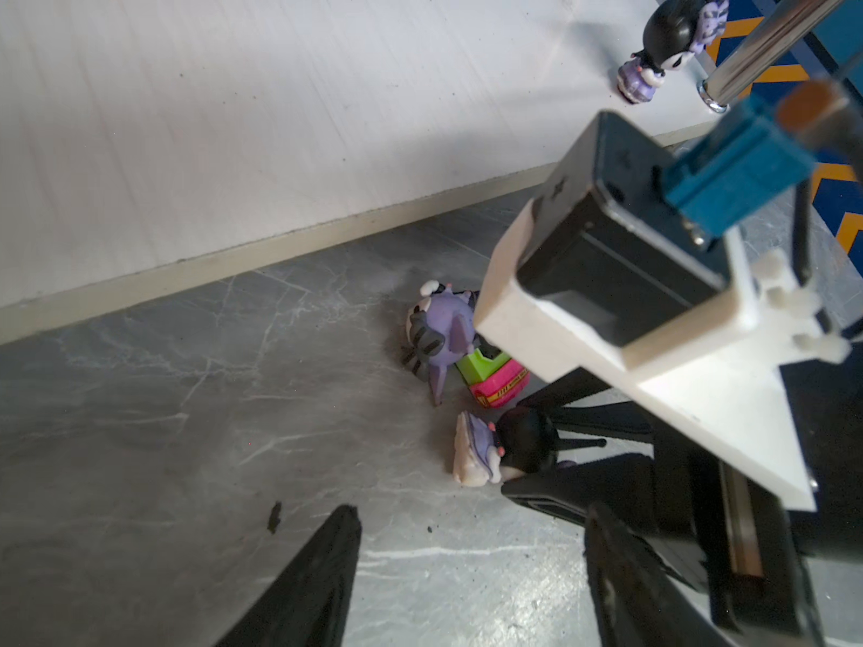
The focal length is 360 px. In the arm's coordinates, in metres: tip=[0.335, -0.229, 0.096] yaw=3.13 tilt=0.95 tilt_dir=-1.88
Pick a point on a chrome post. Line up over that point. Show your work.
Chrome post: pixel (764, 49)
Where the gripper would land: (397, 512)
Error right in the image ≈ 0.213 m
Error up in the image ≈ 0.270 m
Image right, in the arm's axes = (cos(yaw), sin(yaw)) = (cos(3.13), sin(3.13)) = (-1.000, 0.012)
Image up, in the arm's axes = (-sin(yaw), cos(yaw)) = (-0.012, -1.000)
Move = error right × image right + error up × image up = 0.213 × (-1.000, 0.012) + 0.270 × (-0.012, -1.000) = (-0.216, -0.267) m
Goal = tip + move = (0.335, -0.229) + (-0.216, -0.267) = (0.119, -0.496) m
Distance to move = √((-0.216)² + (-0.267)²) = 0.343 m
Lined up before the move (within 0.02 m)? 0.343 ≥ 0.02, so no
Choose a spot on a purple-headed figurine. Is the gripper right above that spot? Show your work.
Purple-headed figurine: pixel (443, 330)
Where the gripper would land: (397, 512)
Error right in the image ≈ 0.006 m
Error up in the image ≈ 0.070 m
Image right, in the arm's axes = (cos(yaw), sin(yaw)) = (cos(3.13), sin(3.13)) = (-1.000, 0.012)
Image up, in the arm's axes = (-sin(yaw), cos(yaw)) = (-0.012, -1.000)
Move = error right × image right + error up × image up = 0.006 × (-1.000, 0.012) + 0.070 × (-0.012, -1.000) = (-0.007, -0.070) m
Goal = tip + move = (0.335, -0.229) + (-0.007, -0.070) = (0.328, -0.299) m
Distance to move = √((-0.007)² + (-0.070)²) = 0.070 m
Lined up (within 0.02 m)? 0.070 ≥ 0.02, so no
